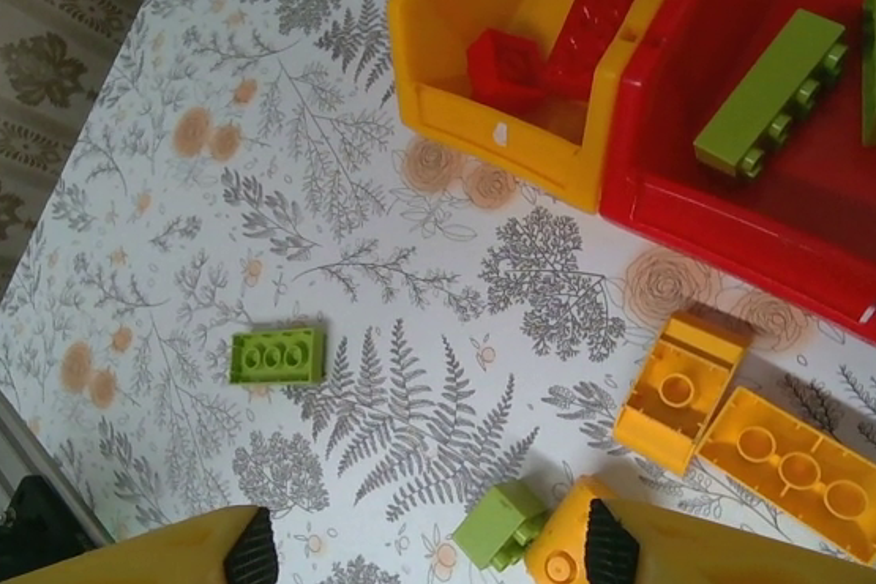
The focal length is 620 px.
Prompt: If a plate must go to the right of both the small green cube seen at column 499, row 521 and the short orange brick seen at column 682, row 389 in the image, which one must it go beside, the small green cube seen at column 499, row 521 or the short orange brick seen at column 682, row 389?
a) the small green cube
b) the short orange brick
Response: b

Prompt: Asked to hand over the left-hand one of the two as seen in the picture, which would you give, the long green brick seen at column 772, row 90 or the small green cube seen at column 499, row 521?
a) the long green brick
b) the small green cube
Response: b

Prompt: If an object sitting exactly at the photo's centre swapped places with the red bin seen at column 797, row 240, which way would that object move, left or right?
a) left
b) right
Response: b

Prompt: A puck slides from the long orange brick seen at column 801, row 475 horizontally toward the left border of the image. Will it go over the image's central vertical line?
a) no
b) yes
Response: b

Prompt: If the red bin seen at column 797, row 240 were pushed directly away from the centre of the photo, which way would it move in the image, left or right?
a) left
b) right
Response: b

